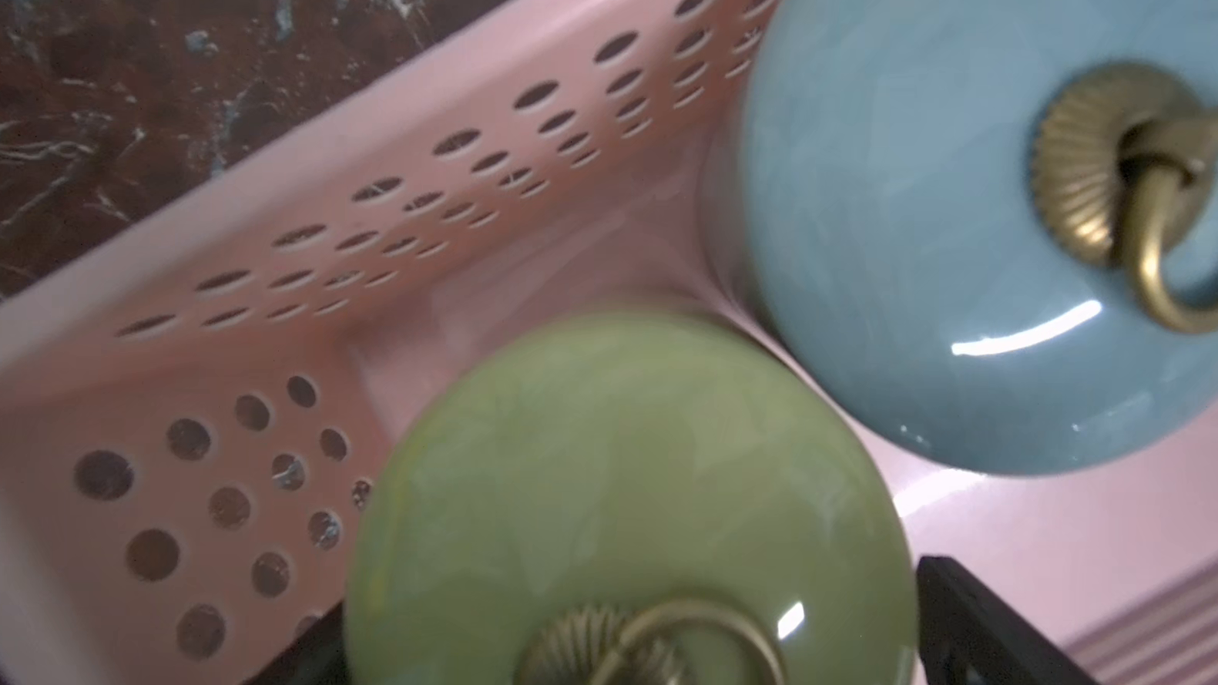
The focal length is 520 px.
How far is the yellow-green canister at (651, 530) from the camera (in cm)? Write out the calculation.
Physical size: about 7.1 cm
Edge pixels: (360, 530), (904, 530)
Apparent size = 904 - 360 = 544 px
Depth = focal length * physical size / apparent size = 520 * 7.1 / 544 = 6.8 cm
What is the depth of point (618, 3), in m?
0.071
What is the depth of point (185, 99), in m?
0.149
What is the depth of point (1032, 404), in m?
0.066
